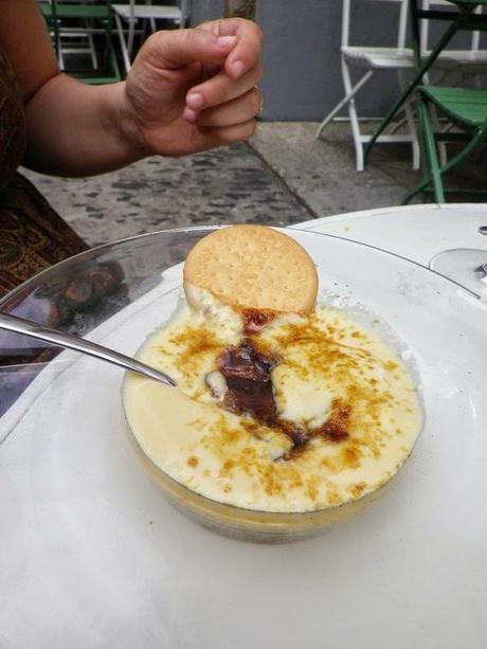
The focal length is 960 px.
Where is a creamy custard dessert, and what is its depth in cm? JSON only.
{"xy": [273, 406], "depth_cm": 39.7}
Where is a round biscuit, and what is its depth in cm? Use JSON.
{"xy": [253, 269], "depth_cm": 44.0}
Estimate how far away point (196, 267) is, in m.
0.437
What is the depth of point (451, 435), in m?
0.397
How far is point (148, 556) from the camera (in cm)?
34.9
